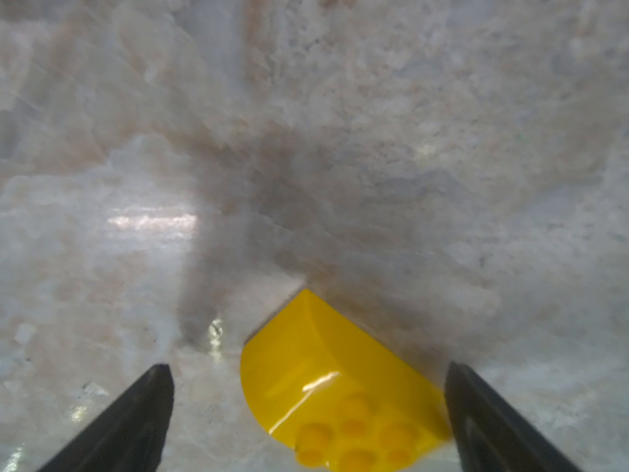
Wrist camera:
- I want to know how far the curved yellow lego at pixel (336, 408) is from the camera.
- 7.9 cm, roughly.
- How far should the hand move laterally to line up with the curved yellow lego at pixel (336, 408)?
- 0.7 cm right, approximately.
